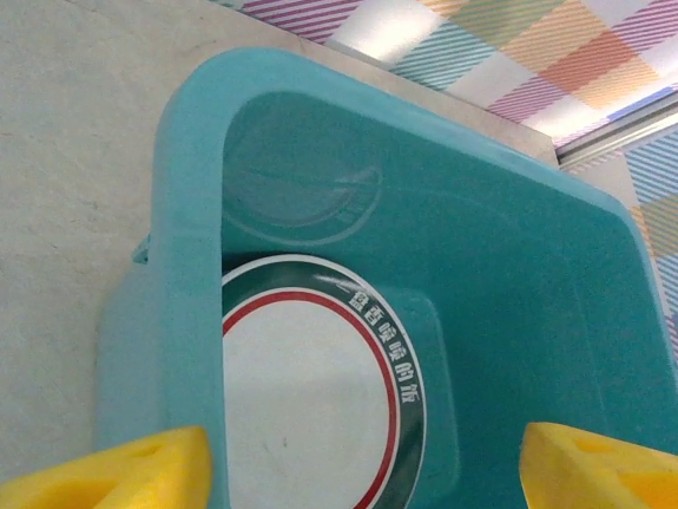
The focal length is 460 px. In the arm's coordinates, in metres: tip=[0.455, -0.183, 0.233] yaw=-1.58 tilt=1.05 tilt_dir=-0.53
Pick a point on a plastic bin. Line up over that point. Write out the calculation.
Plastic bin: at (511, 267)
Going straight down, the gripper lands at: (97, 461)
Error right in the image: about 0.241 m
Error up in the image: about 0.140 m
Image right, in the arm's axes = (cos(yaw), sin(yaw)) = (cos(-1.58), sin(-1.58)) = (-0.009, -1.000)
Image up, in the arm's axes = (-sin(yaw), cos(yaw)) = (1.000, -0.009)
Move = error right * image right + error up * image up = 0.241 * (-0.009, -1.000) + 0.140 * (1.000, -0.009) = (0.138, -0.242) m
Target = tip + move = (0.455, -0.183) + (0.138, -0.242) = (0.593, -0.425) m
Distance to move = sqrt(0.138^2 + (-0.242)^2) = 0.279 m
Lined up to begin with (within 0.02 m)? 0.279 >= 0.02, so no
